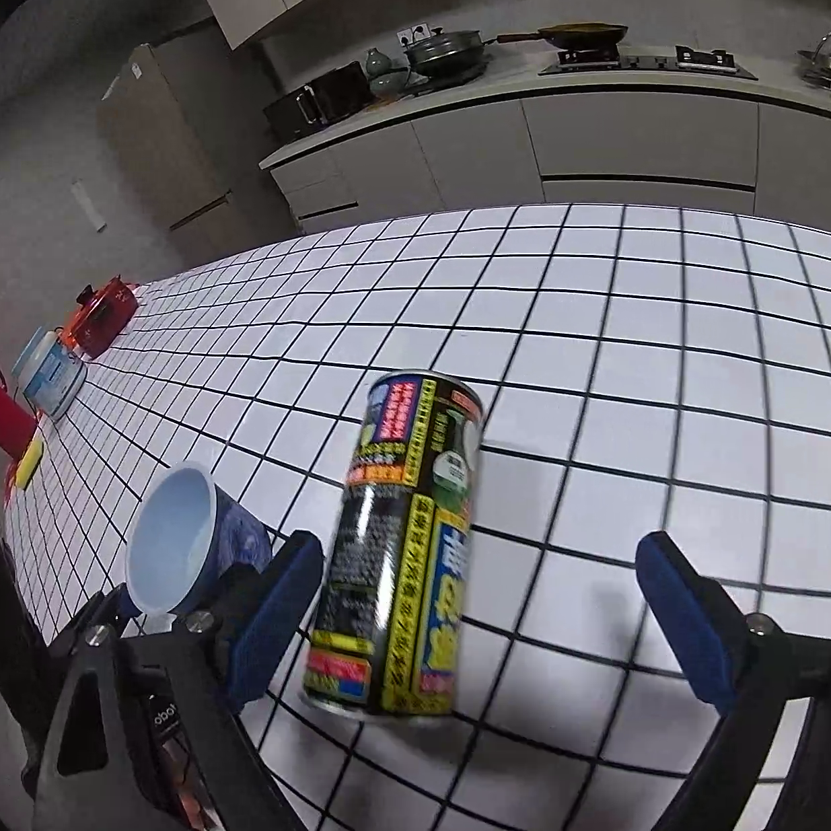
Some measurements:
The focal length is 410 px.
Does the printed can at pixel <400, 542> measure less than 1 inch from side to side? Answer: No.
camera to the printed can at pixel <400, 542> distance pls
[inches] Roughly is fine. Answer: 5
